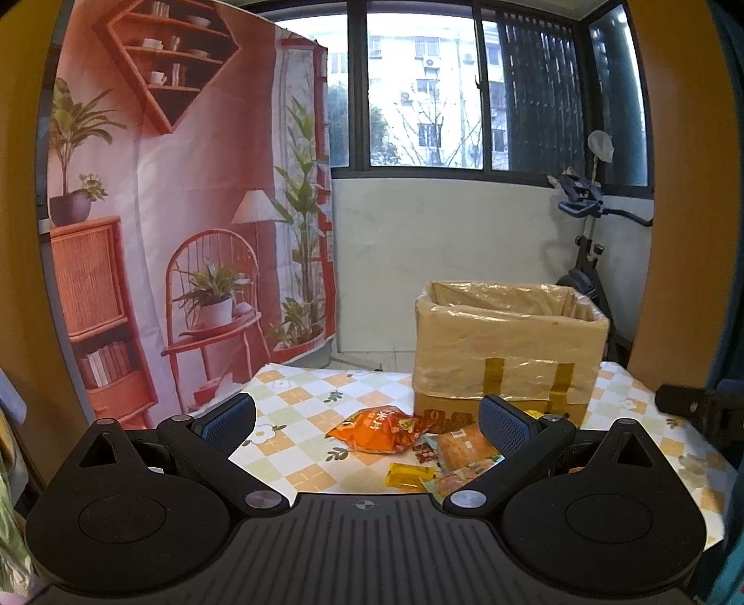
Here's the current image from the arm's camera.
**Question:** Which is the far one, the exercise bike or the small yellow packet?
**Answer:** The exercise bike.

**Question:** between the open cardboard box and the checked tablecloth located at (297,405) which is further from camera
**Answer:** The checked tablecloth.

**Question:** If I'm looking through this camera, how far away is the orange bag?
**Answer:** About 425 millimeters.

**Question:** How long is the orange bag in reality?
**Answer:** About 119 millimeters.

